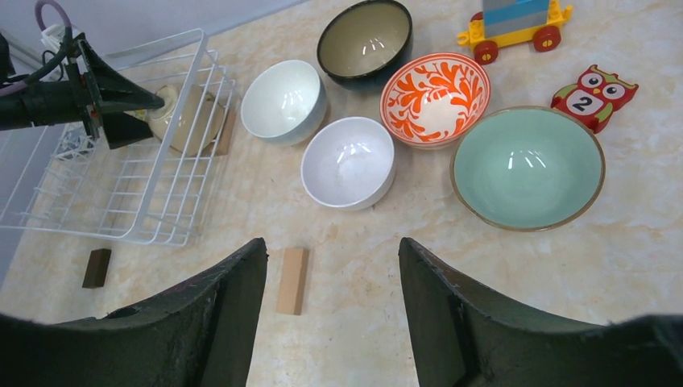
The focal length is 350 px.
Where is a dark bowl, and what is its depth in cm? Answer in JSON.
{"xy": [366, 38], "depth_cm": 46.4}
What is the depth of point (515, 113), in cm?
32.1
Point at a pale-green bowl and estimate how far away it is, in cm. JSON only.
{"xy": [527, 163], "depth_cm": 33.6}
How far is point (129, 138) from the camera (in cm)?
55.1
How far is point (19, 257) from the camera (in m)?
0.66
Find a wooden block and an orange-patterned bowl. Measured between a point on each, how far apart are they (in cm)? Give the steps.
Wooden block: at (295, 265), depth ≈ 40.4 cm
Orange-patterned bowl: at (437, 92), depth ≈ 40.9 cm
Offset across the image ≈ 26.2 cm
Depth offset = 40.9 - 40.4 = 0.5 cm
Total distance = √(offset across the image² + depth offset²) = √(26.2² + 0.5²) = 26.2 cm
